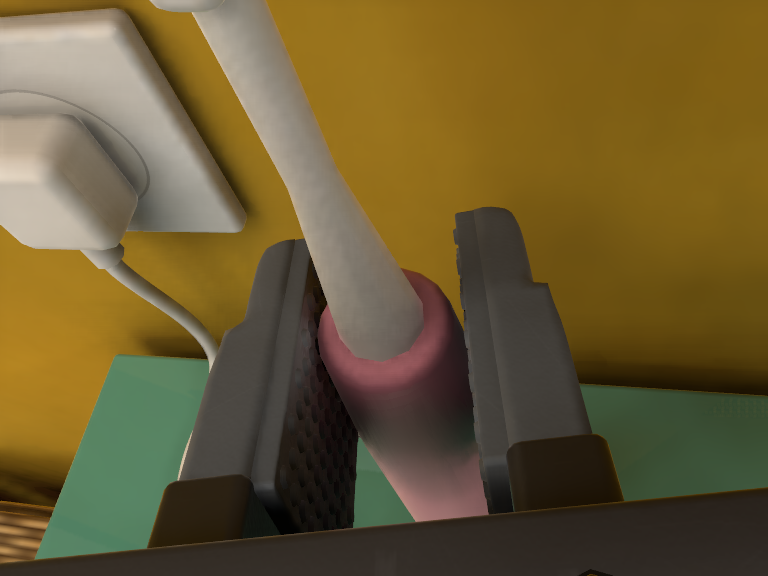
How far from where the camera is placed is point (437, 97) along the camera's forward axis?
17.1 centimetres

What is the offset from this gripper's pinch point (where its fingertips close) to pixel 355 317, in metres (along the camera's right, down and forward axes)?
(-0.008, 0.002, -0.039)

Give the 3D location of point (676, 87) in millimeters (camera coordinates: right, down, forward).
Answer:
(69, -47, 157)

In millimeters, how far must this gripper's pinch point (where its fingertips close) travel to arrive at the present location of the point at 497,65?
67

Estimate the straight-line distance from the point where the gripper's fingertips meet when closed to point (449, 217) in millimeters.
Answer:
88

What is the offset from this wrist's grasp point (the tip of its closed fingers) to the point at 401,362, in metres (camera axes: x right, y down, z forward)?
(-0.001, 0.009, -0.031)

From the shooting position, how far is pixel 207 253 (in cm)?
25.8

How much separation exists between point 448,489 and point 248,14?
10.8 centimetres

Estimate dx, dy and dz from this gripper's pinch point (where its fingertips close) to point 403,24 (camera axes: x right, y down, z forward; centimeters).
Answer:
(0.1, -6.3, 2.2)

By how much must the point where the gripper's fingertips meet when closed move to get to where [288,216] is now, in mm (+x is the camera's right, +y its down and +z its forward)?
(-36, -27, 96)

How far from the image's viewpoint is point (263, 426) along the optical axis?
0.09 m

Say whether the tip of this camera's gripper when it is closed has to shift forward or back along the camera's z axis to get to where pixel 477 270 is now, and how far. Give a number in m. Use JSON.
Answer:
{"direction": "back", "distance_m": 0.027}

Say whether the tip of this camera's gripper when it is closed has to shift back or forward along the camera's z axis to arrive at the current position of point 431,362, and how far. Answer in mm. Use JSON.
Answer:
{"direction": "back", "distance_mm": 31}

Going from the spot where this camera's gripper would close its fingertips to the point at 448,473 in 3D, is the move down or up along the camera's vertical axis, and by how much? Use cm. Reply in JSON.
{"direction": "down", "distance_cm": 3.4}

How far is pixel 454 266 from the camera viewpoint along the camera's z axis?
0.24 metres

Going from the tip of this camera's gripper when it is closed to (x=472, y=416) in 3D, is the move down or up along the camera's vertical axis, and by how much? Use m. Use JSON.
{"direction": "down", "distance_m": 0.021}

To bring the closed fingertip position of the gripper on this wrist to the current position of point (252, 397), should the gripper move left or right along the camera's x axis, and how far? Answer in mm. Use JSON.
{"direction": "left", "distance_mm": 22}

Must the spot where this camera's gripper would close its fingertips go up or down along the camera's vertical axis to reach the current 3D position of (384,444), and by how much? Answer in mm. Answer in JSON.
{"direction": "down", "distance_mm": 26}
